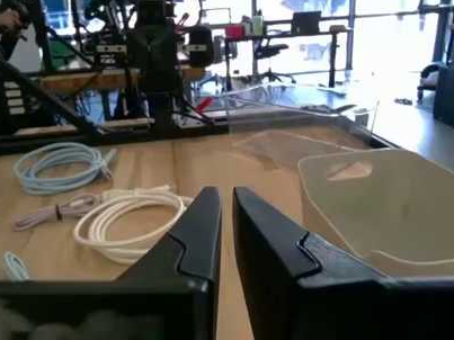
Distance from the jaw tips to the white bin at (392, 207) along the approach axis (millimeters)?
The gripper's remaining advance to be level with the white bin at (392, 207) is 281mm.
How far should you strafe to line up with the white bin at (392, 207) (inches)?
The side-to-side move that centers the gripper on the white bin at (392, 207) is 8.5in right.
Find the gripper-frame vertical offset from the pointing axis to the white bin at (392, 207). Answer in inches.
The up/down move of the end effector in its own frame that lines it up with the white bin at (392, 207) is 6.4in down.
